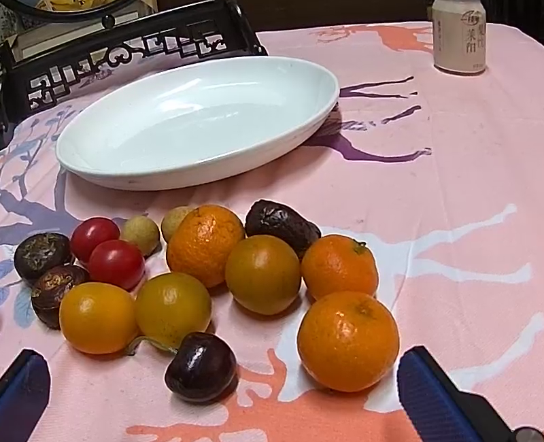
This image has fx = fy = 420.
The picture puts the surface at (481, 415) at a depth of 7.8 cm.
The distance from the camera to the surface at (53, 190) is 33.3 cm.
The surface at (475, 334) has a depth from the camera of 17.1 cm.
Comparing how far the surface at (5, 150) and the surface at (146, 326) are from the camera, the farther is the surface at (5, 150).
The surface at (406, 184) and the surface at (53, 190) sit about 28.9 cm from each other.
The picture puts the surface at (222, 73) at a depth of 45.2 cm.
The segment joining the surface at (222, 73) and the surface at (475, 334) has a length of 38.5 cm.
